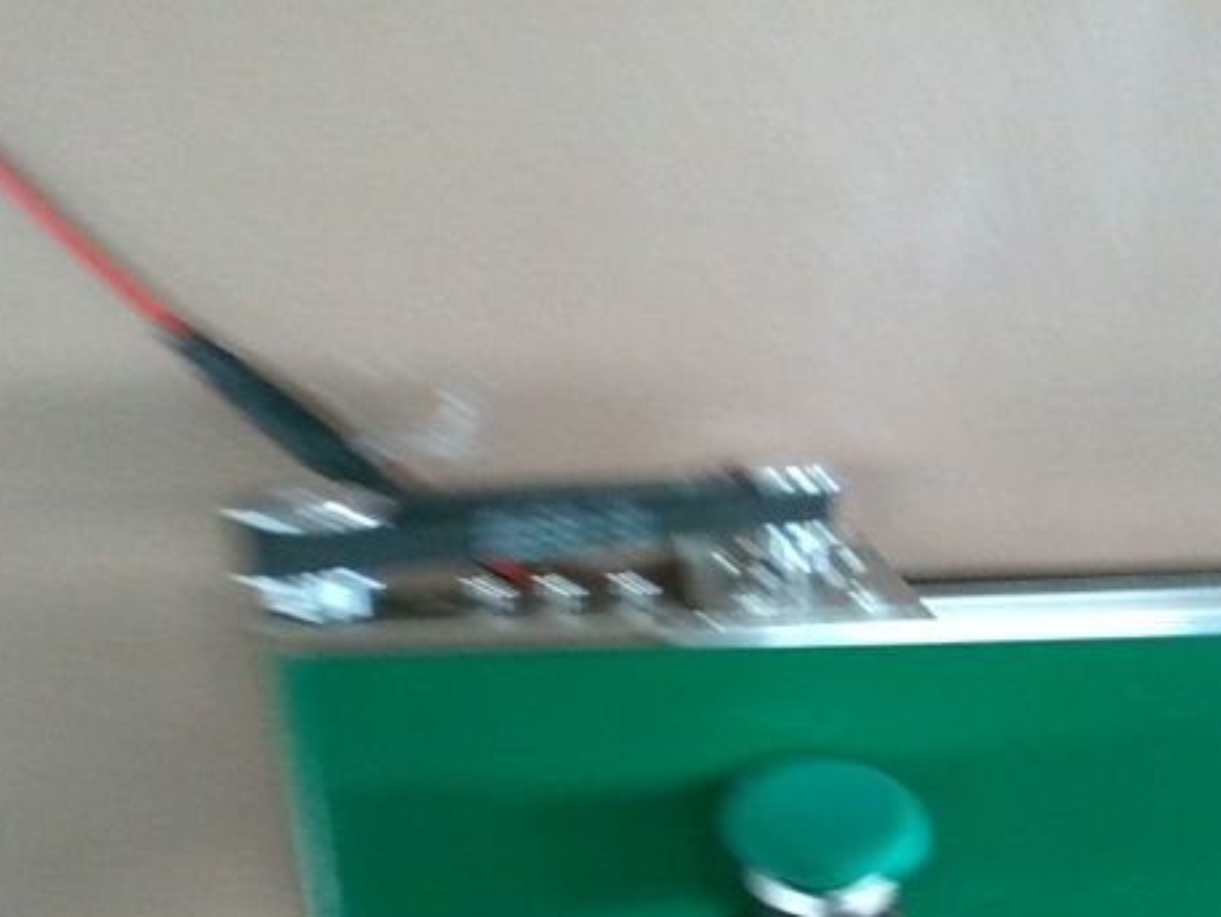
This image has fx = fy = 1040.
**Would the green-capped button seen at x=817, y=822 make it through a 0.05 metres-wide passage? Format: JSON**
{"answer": true}

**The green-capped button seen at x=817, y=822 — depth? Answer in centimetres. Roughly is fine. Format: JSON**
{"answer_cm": 21}

